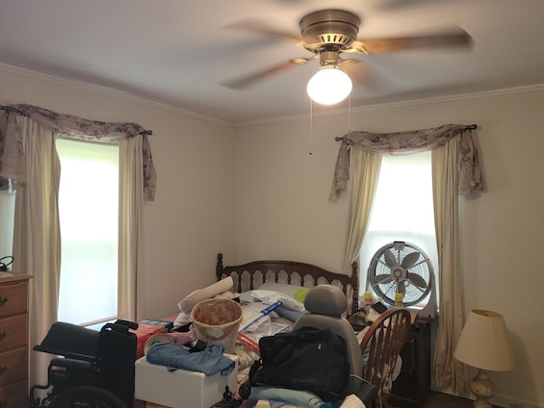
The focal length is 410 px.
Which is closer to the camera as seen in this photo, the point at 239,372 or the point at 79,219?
the point at 239,372

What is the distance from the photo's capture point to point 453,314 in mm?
3273

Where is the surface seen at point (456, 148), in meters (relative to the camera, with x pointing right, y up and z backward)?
(1.53, 0.46, -3.31)

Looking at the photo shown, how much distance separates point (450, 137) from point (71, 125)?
9.69 feet

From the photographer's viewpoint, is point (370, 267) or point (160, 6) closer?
point (160, 6)

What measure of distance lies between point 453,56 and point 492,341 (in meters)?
2.01

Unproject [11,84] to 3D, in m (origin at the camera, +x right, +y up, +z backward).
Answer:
(-1.75, 0.80, -2.79)

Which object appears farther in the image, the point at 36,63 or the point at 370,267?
the point at 370,267

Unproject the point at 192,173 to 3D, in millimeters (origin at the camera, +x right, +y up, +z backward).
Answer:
(-809, 307, -4157)

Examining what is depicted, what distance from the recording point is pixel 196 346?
2.02 meters

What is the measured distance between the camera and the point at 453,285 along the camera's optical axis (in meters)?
3.28

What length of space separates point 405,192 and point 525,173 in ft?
3.09

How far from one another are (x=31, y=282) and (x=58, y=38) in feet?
5.17

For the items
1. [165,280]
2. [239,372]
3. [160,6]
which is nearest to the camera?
[160,6]

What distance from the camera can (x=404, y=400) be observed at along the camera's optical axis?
314 centimetres

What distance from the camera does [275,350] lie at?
6.41 ft

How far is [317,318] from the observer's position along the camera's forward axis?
83.3 inches

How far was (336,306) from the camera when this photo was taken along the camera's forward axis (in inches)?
82.3

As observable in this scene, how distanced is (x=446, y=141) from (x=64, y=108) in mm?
3015

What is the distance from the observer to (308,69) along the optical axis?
2764 mm

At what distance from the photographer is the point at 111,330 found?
2199 millimetres

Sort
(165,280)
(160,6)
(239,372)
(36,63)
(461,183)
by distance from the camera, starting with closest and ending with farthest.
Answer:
(160,6) < (239,372) < (36,63) < (461,183) < (165,280)

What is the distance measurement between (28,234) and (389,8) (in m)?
2.60
